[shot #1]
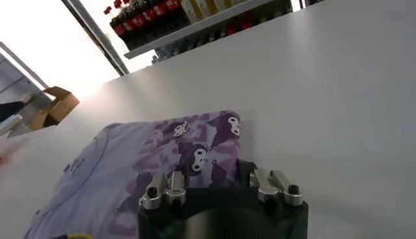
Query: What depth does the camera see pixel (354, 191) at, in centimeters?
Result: 18.2
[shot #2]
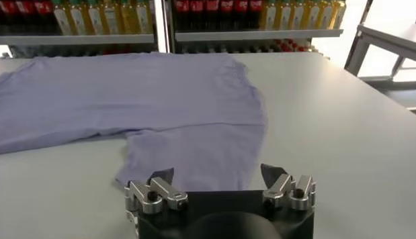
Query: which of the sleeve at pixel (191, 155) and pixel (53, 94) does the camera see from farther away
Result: pixel (53, 94)
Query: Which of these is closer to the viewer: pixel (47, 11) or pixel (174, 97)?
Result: pixel (174, 97)
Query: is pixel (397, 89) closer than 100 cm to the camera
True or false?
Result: False
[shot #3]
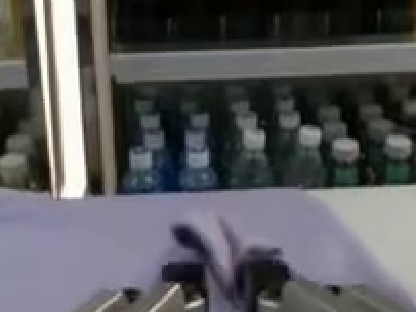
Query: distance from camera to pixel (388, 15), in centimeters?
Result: 94.0
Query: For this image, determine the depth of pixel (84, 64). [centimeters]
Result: 87.4
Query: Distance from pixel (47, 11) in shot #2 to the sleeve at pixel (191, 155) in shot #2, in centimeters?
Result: 113.4
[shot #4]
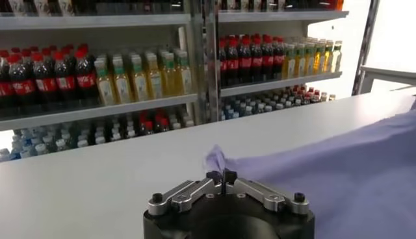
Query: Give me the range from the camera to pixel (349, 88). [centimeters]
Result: 140.9
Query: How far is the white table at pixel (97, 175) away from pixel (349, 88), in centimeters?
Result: 156.7
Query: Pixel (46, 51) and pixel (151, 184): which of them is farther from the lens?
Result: pixel (46, 51)
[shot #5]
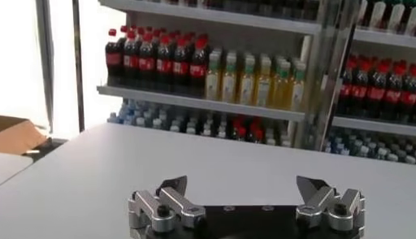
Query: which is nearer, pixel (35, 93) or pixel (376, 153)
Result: pixel (376, 153)
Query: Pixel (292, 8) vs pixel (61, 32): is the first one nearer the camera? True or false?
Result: True
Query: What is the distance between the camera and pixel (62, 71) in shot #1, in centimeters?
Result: 243.9
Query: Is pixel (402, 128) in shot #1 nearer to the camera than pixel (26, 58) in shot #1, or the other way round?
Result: pixel (402, 128) in shot #1
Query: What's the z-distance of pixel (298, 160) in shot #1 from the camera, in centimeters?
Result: 22.4
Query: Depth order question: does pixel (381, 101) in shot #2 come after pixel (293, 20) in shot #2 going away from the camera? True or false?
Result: False
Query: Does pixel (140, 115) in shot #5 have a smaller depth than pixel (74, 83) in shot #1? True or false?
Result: True
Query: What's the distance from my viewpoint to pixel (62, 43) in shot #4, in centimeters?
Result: 108.4
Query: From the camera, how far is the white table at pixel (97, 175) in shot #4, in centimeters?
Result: 36.5
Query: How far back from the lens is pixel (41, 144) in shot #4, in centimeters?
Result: 90.1
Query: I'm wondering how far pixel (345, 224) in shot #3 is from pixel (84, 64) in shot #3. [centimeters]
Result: 56.6
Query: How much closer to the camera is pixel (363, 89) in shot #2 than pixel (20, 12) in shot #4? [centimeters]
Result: 29.3
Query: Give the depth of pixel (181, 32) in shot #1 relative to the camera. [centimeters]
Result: 96.2
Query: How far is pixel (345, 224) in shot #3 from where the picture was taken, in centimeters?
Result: 38.3
